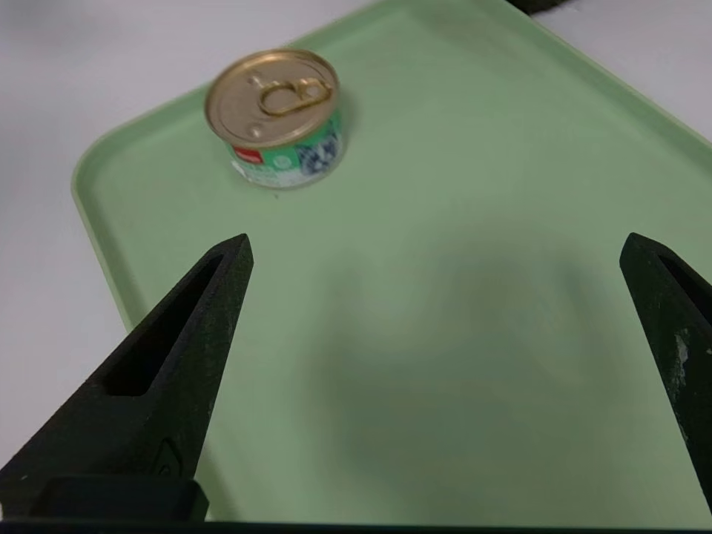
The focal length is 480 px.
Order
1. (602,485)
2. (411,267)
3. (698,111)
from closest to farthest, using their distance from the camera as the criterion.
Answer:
(602,485) → (411,267) → (698,111)

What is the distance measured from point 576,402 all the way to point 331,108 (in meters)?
0.17

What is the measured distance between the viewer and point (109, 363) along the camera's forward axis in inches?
3.19

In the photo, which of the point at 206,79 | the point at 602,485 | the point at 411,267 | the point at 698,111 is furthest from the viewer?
the point at 206,79

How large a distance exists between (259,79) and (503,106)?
0.429ft

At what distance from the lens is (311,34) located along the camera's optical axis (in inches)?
11.77

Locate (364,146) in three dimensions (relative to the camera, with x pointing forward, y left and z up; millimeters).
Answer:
(261, -5, 65)

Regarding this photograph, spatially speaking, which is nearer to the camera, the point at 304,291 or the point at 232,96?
the point at 304,291

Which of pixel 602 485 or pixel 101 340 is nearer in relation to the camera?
pixel 602 485

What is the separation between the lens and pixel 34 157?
0.30 metres

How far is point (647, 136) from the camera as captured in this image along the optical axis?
0.771 feet

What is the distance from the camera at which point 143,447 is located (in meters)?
0.07

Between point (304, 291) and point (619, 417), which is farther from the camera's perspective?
point (304, 291)

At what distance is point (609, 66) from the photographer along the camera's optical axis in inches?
10.52

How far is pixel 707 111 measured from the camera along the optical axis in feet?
0.79

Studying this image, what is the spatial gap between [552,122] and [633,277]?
16.9 cm

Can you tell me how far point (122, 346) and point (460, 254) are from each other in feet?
0.53

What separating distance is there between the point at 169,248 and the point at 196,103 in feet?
0.32

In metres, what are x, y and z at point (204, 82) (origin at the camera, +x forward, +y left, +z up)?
(0.311, 0.095, 0.116)

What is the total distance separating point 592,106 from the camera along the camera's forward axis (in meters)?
0.25

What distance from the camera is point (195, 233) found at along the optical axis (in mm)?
250

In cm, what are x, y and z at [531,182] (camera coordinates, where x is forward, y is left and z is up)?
(23.3, -8.7, 4.2)

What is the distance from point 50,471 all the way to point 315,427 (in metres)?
0.14
